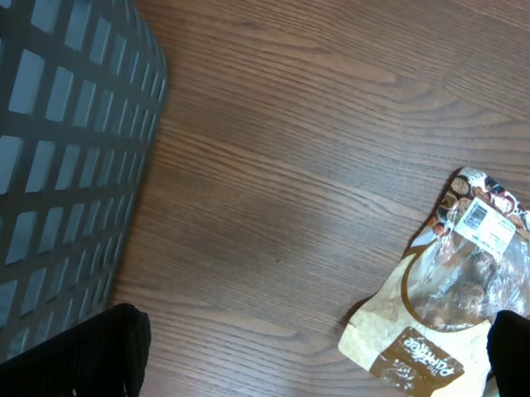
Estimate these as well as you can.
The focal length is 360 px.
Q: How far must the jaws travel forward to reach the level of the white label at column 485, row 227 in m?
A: 0.228 m
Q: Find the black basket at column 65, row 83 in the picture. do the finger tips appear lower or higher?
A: lower
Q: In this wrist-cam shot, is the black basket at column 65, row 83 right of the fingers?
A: nope
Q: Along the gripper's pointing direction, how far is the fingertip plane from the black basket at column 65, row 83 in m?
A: 0.119 m
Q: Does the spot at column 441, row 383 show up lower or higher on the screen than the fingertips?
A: lower
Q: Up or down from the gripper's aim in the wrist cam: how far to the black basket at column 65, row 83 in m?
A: 0.046 m up
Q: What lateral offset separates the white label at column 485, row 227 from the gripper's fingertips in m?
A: 0.163 m to the right
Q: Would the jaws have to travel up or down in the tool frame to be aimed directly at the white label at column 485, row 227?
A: down
